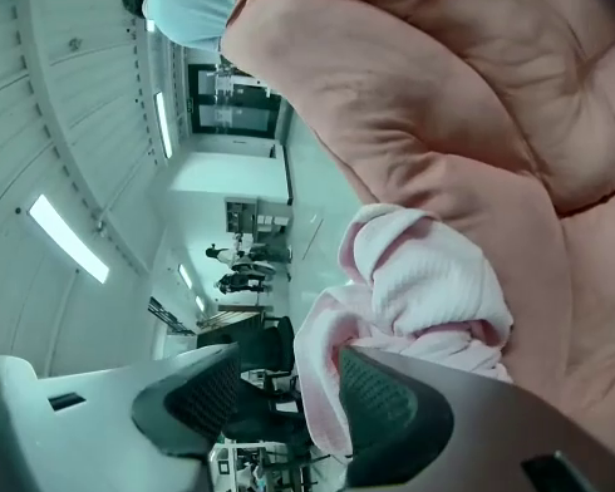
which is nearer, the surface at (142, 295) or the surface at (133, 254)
The surface at (133, 254).

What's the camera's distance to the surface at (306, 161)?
3.00 metres.

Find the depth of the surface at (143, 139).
2.53 metres.

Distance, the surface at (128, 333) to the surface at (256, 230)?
3.14 metres.

